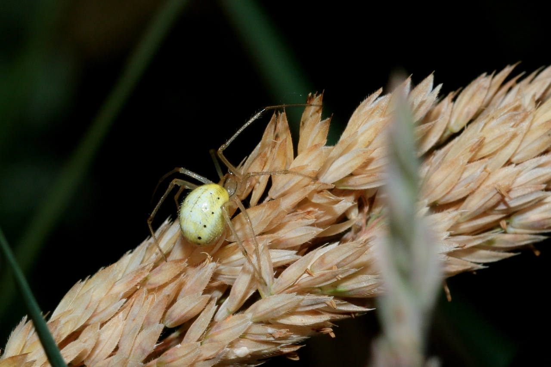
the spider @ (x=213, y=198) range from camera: 5 centimetres
